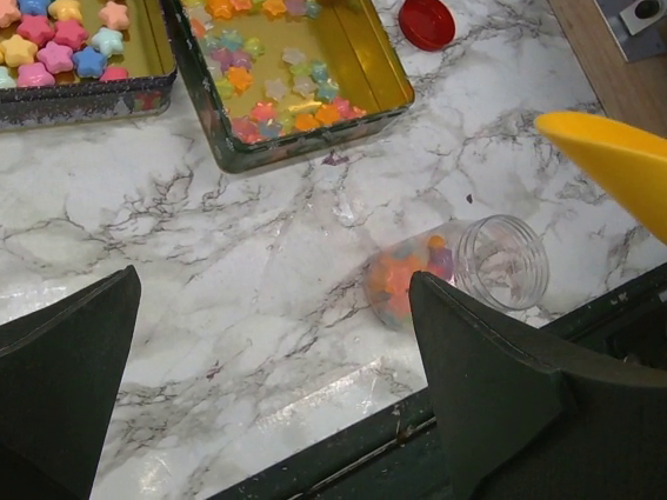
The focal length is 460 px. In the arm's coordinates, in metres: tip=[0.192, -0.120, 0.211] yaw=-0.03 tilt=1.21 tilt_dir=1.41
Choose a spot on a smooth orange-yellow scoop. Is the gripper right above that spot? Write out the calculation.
Smooth orange-yellow scoop: pixel (624, 158)
Where the gripper would land: (186, 331)
Gap right in the picture ~ 0.136 m
Gap up in the picture ~ 0.054 m
Picture right, in the arm's axes = (cos(yaw), sin(yaw)) = (cos(-0.03), sin(-0.03)) = (1.000, -0.030)
Picture up, in the arm's axes = (-sin(yaw), cos(yaw)) = (0.030, 1.000)
Move = gap right * picture right + gap up * picture up = 0.136 * (1.000, -0.030) + 0.054 * (0.030, 1.000) = (0.138, 0.050) m
Target = tip + move = (0.192, -0.120) + (0.138, 0.050) = (0.330, -0.070) m
Length of the move = sqrt(0.138**2 + 0.050**2) = 0.147 m
Lined up (within 0.02 m)? 0.147 >= 0.02, so no
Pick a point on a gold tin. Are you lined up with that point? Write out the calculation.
Gold tin: pixel (346, 38)
Where the gripper would land: (186, 331)
Gap right in the picture ~ 0.126 m
Gap up in the picture ~ 0.275 m
Picture right, in the arm's axes = (cos(yaw), sin(yaw)) = (cos(-0.03), sin(-0.03)) = (1.000, -0.030)
Picture up, in the arm's axes = (-sin(yaw), cos(yaw)) = (0.030, 1.000)
Move = gap right * picture right + gap up * picture up = 0.126 * (1.000, -0.030) + 0.275 * (0.030, 1.000) = (0.134, 0.271) m
Target = tip + move = (0.192, -0.120) + (0.134, 0.271) = (0.326, 0.151) m
Length of the move = sqrt(0.134**2 + 0.271**2) = 0.302 m
Lined up (within 0.02 m)? 0.302 >= 0.02, so no
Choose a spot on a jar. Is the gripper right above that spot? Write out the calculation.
Jar: pixel (491, 258)
Where the gripper would land: (186, 331)
Gap right in the picture ~ 0.169 m
Gap up in the picture ~ 0.041 m
Picture right, in the arm's axes = (cos(yaw), sin(yaw)) = (cos(-0.03), sin(-0.03)) = (1.000, -0.030)
Picture up, in the arm's axes = (-sin(yaw), cos(yaw)) = (0.030, 1.000)
Move = gap right * picture right + gap up * picture up = 0.169 * (1.000, -0.030) + 0.041 * (0.030, 1.000) = (0.170, 0.036) m
Target = tip + move = (0.192, -0.120) + (0.170, 0.036) = (0.362, -0.084) m
Length of the move = sqrt(0.170**2 + 0.036**2) = 0.174 m
Lined up (within 0.02 m)? 0.174 >= 0.02, so no
